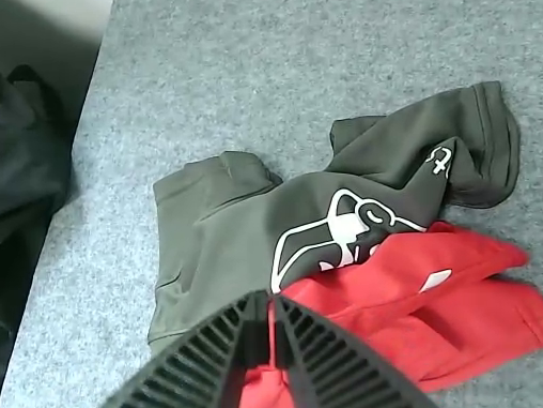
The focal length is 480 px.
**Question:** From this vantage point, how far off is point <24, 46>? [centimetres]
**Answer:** About 69.3 cm.

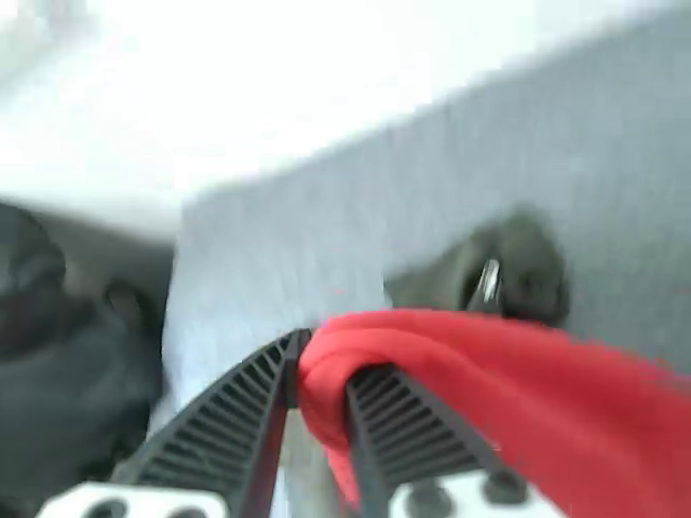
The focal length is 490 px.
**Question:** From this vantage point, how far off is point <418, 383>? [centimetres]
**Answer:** About 10.8 cm.

